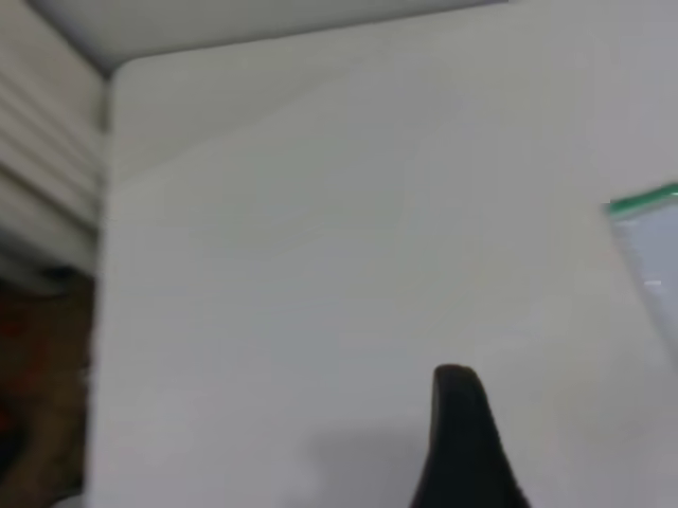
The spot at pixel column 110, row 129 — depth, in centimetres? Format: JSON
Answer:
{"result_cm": 77.5}
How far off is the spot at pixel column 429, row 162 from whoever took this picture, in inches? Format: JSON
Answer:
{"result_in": 27.1}
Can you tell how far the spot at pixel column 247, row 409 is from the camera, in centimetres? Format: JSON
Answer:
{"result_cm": 64.3}
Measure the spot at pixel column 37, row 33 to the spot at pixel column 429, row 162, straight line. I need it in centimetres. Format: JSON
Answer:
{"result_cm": 45.0}
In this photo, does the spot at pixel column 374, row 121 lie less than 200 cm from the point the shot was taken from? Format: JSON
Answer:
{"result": true}
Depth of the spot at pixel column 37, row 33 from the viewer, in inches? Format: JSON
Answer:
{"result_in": 28.2}
